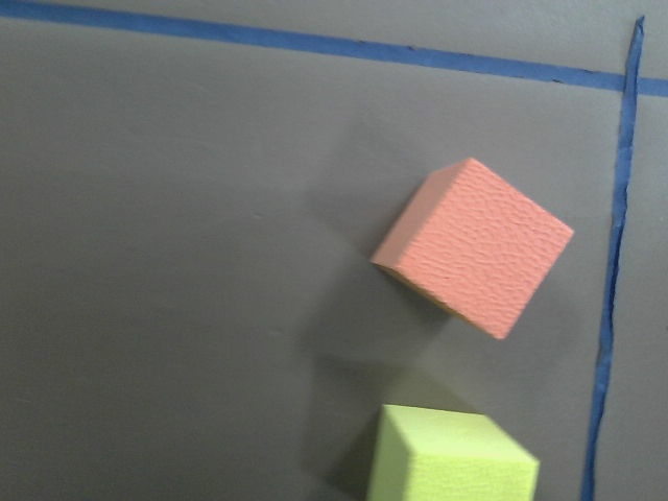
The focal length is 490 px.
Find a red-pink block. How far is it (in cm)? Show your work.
Location: (472, 244)
Edges: (435, 302), (512, 186)
Apparent span = sqrt((512 - 435)^2 + (302 - 186)^2) = 139 px
True span ≈ 6.3 cm
Depth = focal length * true span / apparent span = 490 * 6.3 / 139 = 22.2 cm
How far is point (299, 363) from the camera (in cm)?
27.6
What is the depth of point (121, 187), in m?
0.26
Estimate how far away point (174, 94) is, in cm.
26.4
